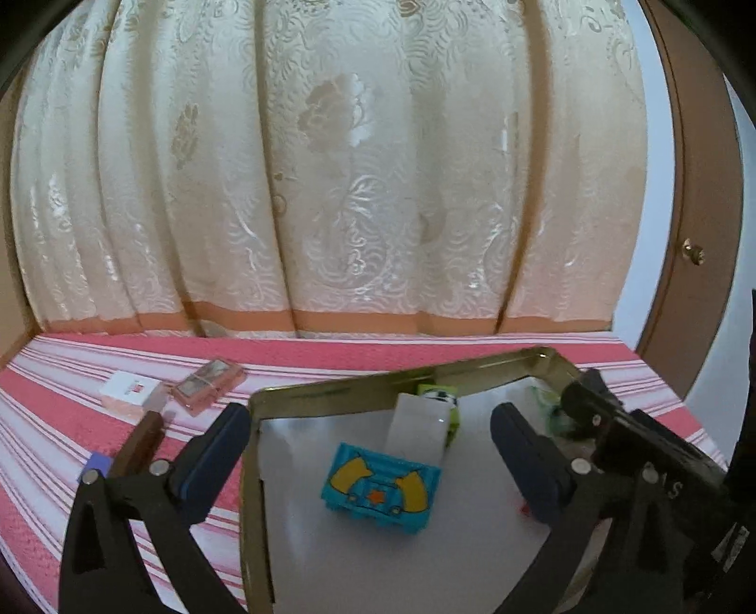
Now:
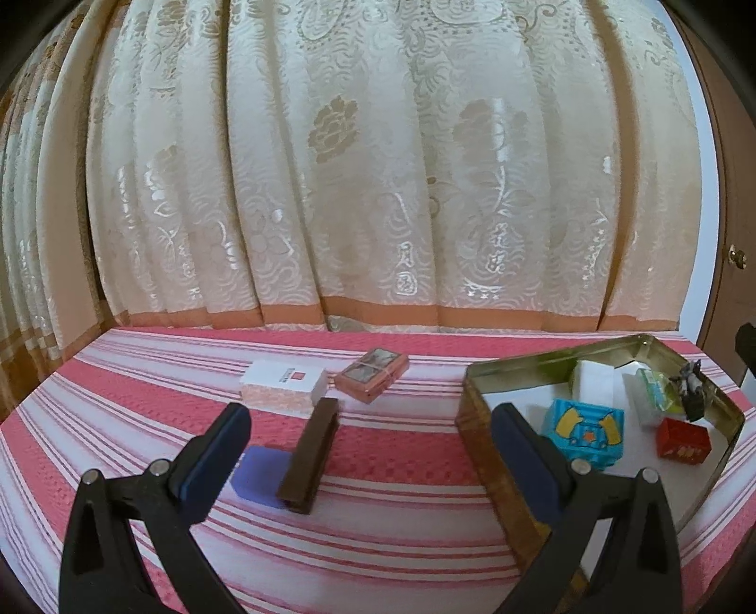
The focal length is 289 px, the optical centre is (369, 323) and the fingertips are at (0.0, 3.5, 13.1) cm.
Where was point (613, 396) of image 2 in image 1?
[443, 442]
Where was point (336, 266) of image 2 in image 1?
[197, 272]
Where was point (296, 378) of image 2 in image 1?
[136, 391]
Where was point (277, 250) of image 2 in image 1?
[138, 263]
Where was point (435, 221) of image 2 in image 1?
[282, 220]
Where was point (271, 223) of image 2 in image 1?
[131, 238]
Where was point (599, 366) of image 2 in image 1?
[427, 401]
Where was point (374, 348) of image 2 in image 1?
[215, 359]
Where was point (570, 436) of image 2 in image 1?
[349, 491]
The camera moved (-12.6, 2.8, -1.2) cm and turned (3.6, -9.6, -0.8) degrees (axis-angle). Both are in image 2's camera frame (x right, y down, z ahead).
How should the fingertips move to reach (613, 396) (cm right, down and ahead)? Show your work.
Same point in image 1: (443, 442)
Lens distortion: too large to triangulate
Depth ≈ 16.6 cm
Right of the camera ≈ 19.7 cm
Down from the camera ≈ 5.9 cm
Offset = (right, down, depth) - fingertips = (19.7, 5.9, 16.6) - (0.0, 3.5, 13.1) = (19.7, 2.4, 3.5) cm
Between the fingers? no
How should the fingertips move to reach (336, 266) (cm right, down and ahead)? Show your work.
Same point in image 1: (197, 272)
Lens distortion: too large to triangulate
Depth ≈ 37.1 cm
Right of the camera = (x - centre x) × depth / focal length = (336 - 369) × 37.1 / 289 = -4.2 cm
Down from the camera = (y - centre y) × depth / focal length = (266 - 323) × 37.1 / 289 = -7.3 cm
Offset = (right, down, depth) - fingertips = (-4.2, -7.3, 37.1) - (0.0, 3.5, 13.1) = (-4.2, -10.8, 24.0) cm
Between the fingers? no
